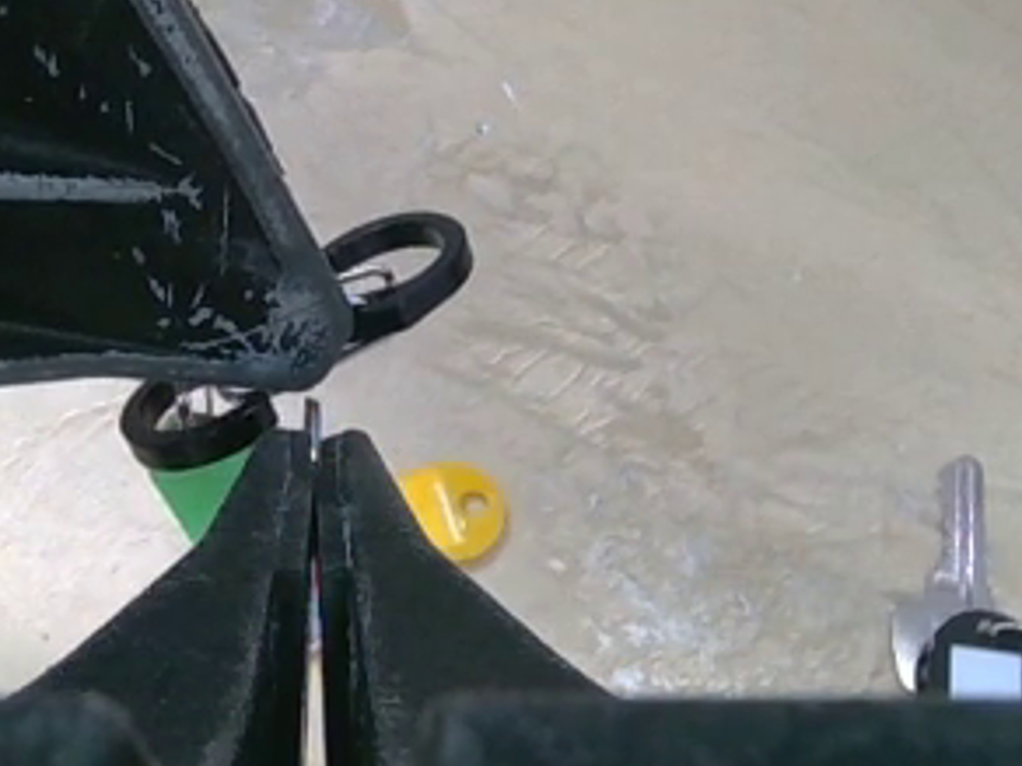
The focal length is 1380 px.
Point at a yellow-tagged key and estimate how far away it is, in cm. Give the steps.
Position in the image: (460, 505)
Edges: (435, 465), (488, 552)
Span in the image = sqrt((488 - 435)**2 + (552 - 465)**2) = 102 px
Actual span ~ 2.1 cm
Distance = focal length * actual span / span in the image = 1380 * 2.1 / 102 = 28.4 cm
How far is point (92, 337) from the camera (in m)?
0.15
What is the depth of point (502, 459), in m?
0.30
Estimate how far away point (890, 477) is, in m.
0.29
